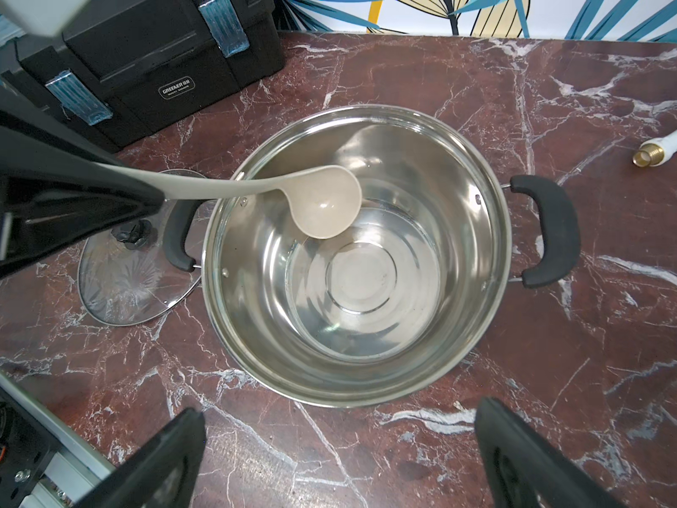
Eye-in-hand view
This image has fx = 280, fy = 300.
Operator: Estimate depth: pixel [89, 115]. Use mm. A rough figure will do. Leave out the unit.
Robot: 463
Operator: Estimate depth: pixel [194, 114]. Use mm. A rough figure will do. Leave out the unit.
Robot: 538
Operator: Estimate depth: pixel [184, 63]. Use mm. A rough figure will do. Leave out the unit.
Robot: 460
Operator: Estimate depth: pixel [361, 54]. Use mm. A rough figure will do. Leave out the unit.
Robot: 503
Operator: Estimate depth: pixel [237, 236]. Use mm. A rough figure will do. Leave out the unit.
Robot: 298
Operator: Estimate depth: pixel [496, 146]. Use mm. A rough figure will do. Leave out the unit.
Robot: 377
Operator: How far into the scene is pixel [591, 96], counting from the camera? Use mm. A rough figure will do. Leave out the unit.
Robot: 374
